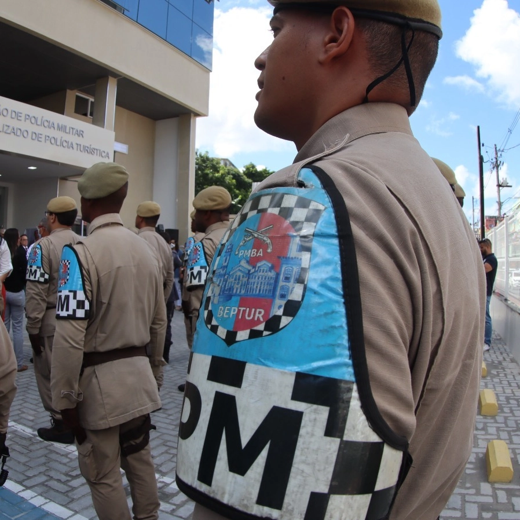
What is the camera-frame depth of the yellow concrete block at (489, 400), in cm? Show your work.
Edges: (488, 388), (488, 416)
Real size across the view: about 32.9 cm
Apparent size = 416 - 388 = 28 px
Focal length: about 480 px
Depth = focal length * real size / apparent size = 480 * 32.9 / 28 = 564.0 cm
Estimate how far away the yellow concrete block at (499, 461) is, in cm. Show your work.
Edges: (497, 439), (501, 483)
Real size across the view: about 36.4 cm
Apparent size = sqrt((501 - 497)^2 + (483 - 439)^2) = 44 px
Depth = focal length * real size / apparent size = 480 * 36.4 / 44 = 397.1 cm
